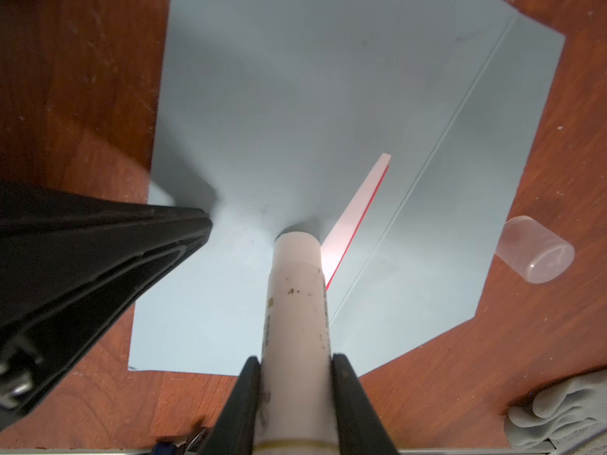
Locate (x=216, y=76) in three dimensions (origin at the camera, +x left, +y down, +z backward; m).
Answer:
(0.030, -0.049, -0.089)

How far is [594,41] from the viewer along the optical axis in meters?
0.106

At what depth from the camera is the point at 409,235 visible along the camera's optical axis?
143 millimetres

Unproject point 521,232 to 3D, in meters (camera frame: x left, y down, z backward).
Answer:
(-0.115, 0.002, -0.144)

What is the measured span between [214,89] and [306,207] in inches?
2.30

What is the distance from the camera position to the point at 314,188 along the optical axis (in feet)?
0.387

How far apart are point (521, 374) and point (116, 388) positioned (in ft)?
1.128

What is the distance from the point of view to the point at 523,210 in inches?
5.85

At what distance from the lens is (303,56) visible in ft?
0.295

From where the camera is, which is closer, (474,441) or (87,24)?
(87,24)

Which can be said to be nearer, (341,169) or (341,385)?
(341,385)

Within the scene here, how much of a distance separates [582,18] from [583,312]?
8.47 inches

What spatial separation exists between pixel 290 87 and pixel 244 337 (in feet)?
0.443

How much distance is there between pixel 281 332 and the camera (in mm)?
88

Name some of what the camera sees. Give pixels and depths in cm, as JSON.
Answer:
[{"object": "cap", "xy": [535, 251], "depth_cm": 13.6}, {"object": "glue stick", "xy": [296, 308], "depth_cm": 9.5}, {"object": "letter", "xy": [359, 209], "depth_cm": 12.8}]

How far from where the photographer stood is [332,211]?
4.97 inches

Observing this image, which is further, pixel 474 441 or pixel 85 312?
pixel 474 441

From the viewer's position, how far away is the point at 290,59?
90 mm
